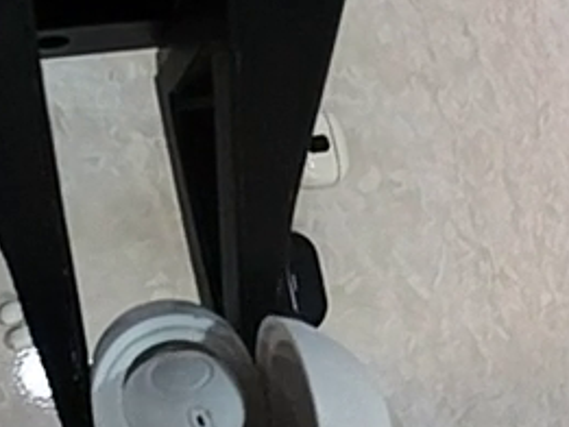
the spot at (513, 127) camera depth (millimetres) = 650
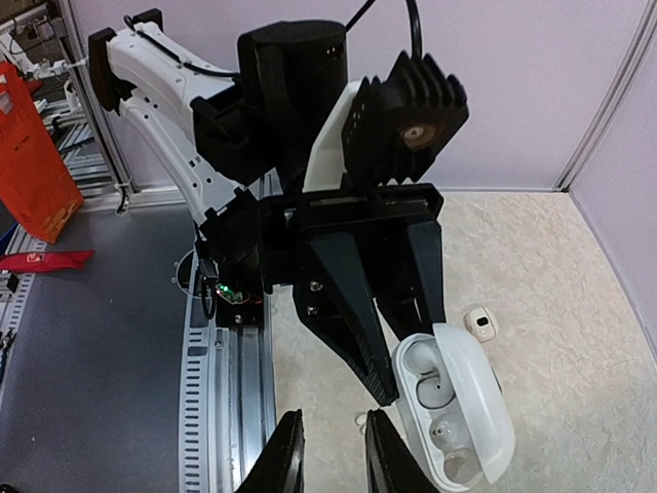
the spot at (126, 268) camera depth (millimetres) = 523
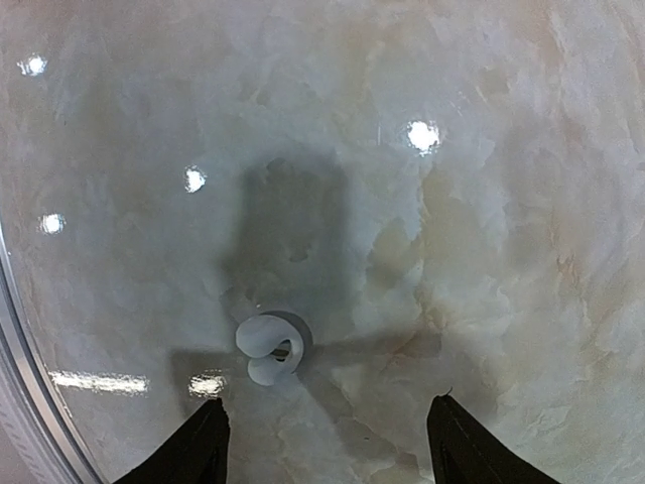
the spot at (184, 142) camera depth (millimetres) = 115
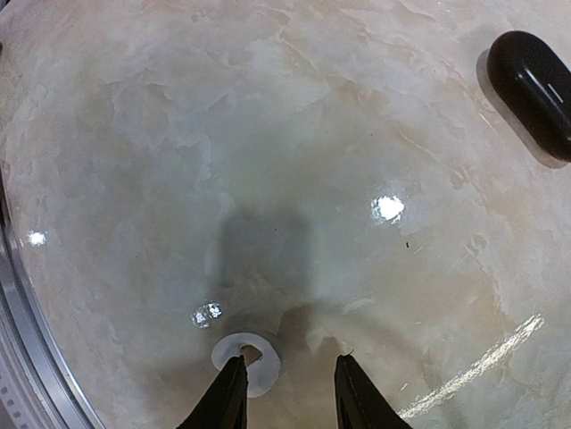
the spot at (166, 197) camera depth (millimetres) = 128
